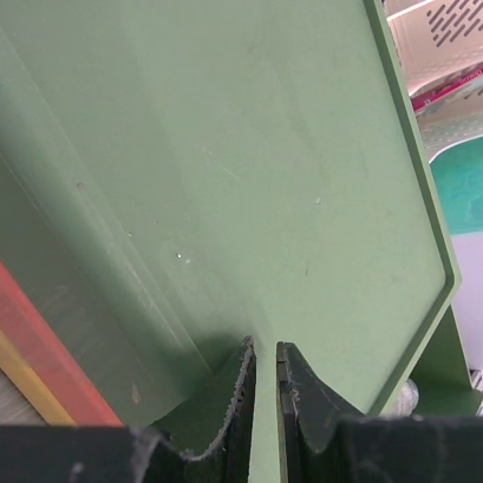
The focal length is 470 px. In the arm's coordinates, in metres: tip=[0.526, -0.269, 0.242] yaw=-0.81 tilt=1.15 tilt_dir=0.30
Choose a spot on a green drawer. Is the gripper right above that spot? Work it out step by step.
Green drawer: at (252, 177)
Where the gripper would land: (248, 341)
Error right in the image: about 0.001 m
Error up in the image: about 0.056 m
Image right, in the arm's axes = (cos(yaw), sin(yaw)) = (cos(-0.81), sin(-0.81)) = (0.689, -0.724)
Image up, in the arm's axes = (-sin(yaw), cos(yaw)) = (0.724, 0.689)
Move = error right * image right + error up * image up = 0.001 * (0.689, -0.724) + 0.056 * (0.724, 0.689) = (0.041, 0.038) m
Target = tip + move = (0.526, -0.269) + (0.041, 0.038) = (0.567, -0.231) m
Distance to move = sqrt(0.041^2 + 0.038^2) = 0.056 m
Lined up (within 0.02 m)? 0.056 >= 0.02, so no
